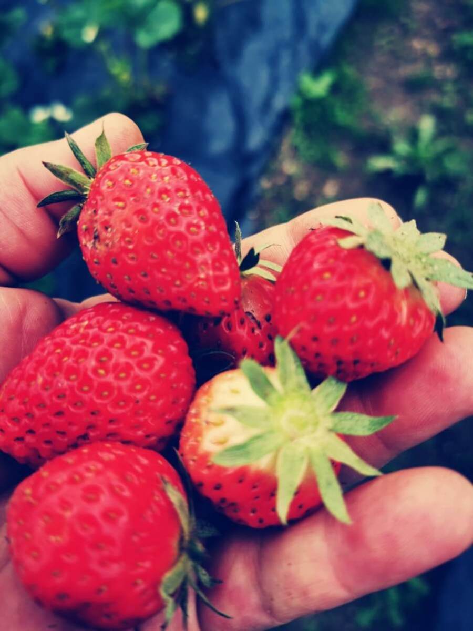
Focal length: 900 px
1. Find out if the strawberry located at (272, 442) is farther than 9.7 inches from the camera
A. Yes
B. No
B
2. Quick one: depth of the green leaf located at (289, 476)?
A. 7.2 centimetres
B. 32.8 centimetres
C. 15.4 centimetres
C
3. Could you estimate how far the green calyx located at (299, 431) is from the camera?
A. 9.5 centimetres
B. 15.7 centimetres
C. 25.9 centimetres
B
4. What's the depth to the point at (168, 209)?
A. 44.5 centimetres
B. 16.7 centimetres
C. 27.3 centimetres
B
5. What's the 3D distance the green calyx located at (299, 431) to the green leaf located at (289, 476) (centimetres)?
0.8 centimetres.
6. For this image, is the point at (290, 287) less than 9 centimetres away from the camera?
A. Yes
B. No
B
